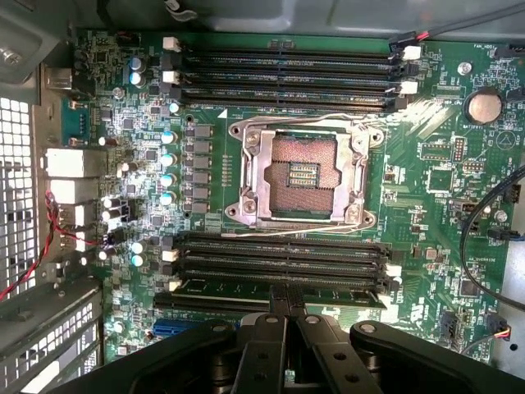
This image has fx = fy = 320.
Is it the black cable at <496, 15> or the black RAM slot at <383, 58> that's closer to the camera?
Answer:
The black cable.
